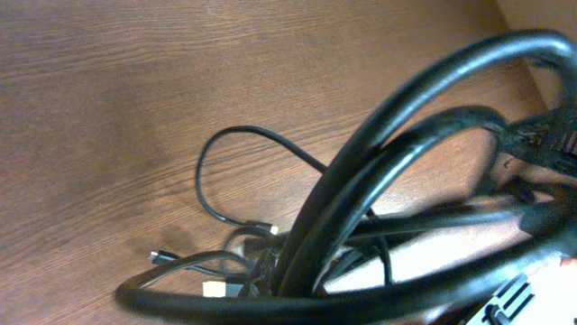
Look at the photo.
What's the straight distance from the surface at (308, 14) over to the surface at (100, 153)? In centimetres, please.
approx 35.5 centimetres
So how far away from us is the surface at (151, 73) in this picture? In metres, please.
0.345 metres.
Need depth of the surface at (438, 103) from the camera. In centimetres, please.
I'd say 53.4 centimetres.
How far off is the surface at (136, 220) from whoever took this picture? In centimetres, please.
Roughly 30.7 centimetres from the viewpoint.
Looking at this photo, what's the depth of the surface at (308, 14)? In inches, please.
18.1 inches from the camera.
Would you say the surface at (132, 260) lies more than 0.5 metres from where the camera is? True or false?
false
